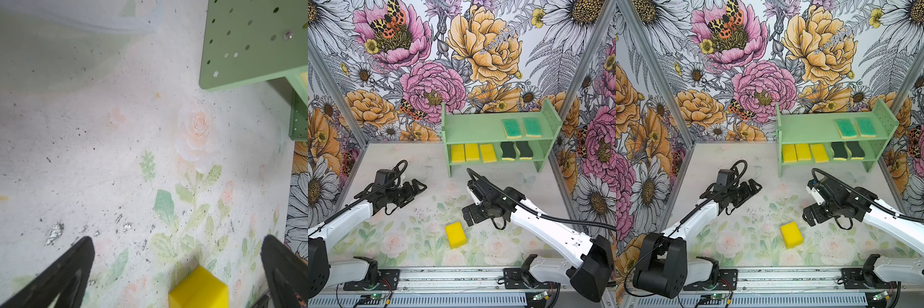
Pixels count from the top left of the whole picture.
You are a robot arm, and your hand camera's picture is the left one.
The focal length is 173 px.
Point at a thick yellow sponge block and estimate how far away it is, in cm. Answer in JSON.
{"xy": [198, 289], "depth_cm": 25.3}
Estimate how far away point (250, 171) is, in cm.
41.3
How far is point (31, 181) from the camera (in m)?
0.138
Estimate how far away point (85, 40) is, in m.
0.159
